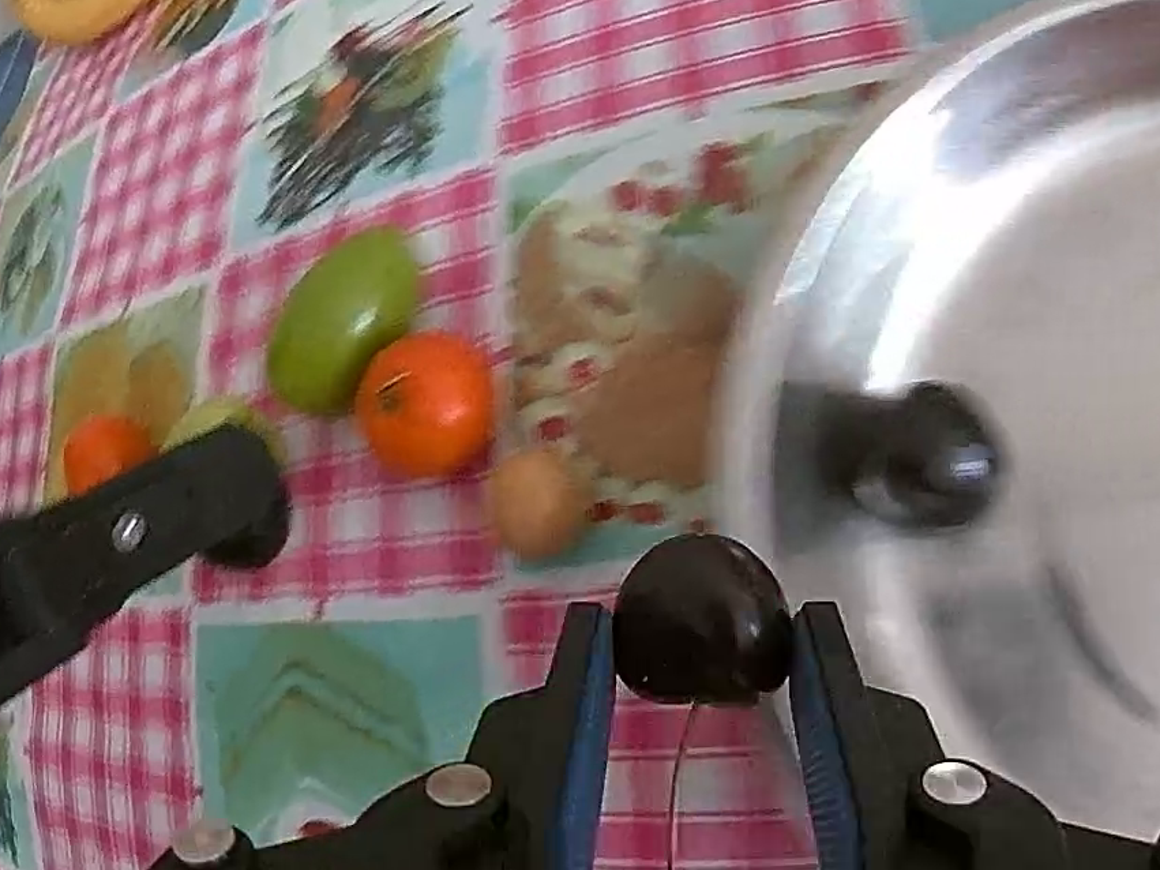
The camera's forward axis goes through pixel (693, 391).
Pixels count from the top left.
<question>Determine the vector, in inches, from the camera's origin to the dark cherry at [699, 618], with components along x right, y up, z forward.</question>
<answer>[0.0, -1.1, 4.5]</answer>
